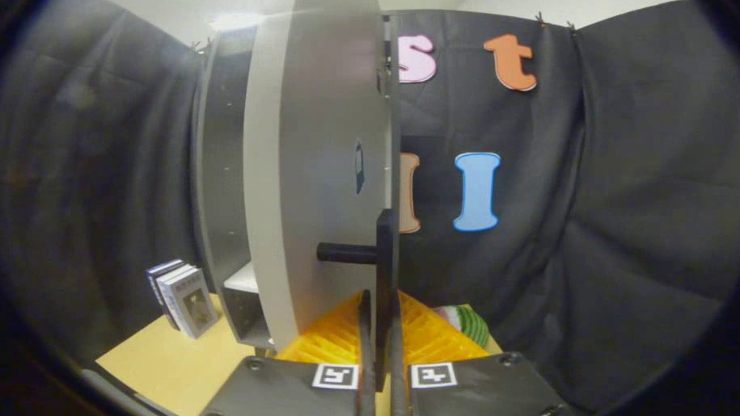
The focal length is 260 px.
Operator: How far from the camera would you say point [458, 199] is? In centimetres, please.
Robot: Somewhere near 79.2 cm.
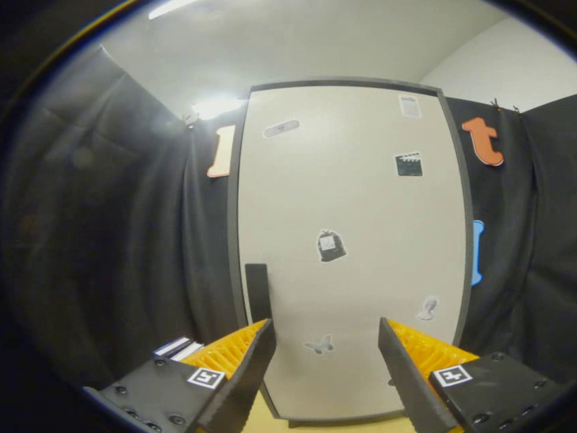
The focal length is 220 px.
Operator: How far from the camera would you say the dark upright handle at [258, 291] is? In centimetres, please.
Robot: Somewhere near 28.9 cm.
